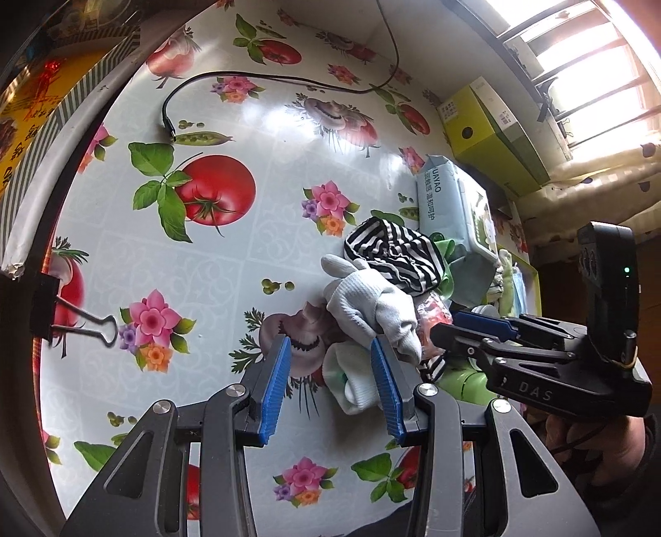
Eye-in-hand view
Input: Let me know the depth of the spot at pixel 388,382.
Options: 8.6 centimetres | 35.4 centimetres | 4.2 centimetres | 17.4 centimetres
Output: 8.6 centimetres
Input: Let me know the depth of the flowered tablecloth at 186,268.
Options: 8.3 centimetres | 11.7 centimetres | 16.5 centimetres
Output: 16.5 centimetres
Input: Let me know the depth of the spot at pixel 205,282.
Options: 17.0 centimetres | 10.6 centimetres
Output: 17.0 centimetres
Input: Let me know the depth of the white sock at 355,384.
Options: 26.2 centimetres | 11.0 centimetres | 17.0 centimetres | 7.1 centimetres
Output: 17.0 centimetres
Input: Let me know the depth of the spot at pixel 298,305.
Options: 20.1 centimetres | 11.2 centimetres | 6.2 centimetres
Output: 20.1 centimetres
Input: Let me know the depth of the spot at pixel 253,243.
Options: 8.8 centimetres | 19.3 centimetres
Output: 19.3 centimetres
